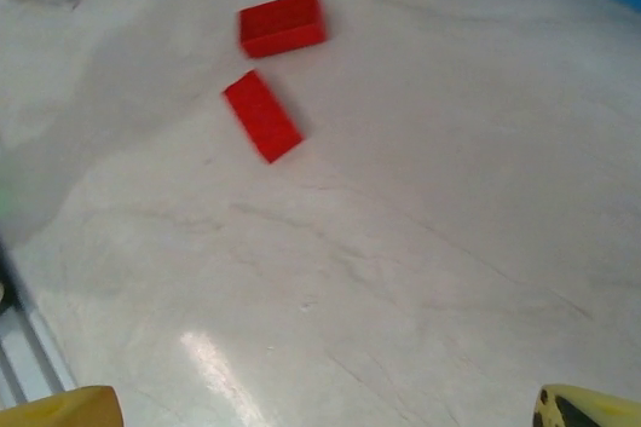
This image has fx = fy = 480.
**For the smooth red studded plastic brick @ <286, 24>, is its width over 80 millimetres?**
no

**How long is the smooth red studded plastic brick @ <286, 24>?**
I make the smooth red studded plastic brick @ <286, 24> about 64 millimetres.

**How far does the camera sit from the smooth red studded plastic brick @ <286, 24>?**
345 millimetres or so.

